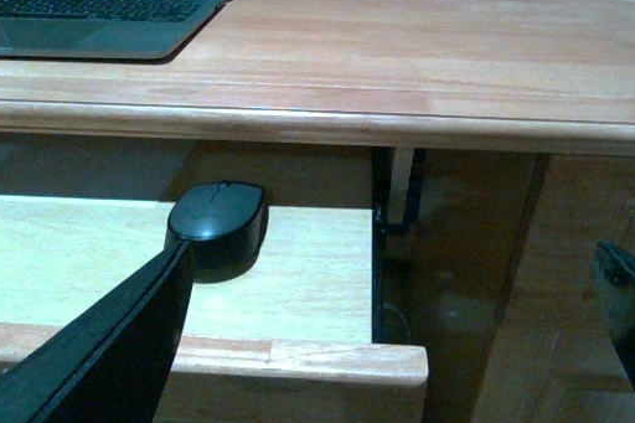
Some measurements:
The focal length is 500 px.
The mouse at (218, 216) on the left side of the tool? Yes or no?
Yes.
Question for the scene: gripper goes 20 centimeters ahead in its facing direction — is the mouse at (218, 216) still beyond it? Yes or no?
No.
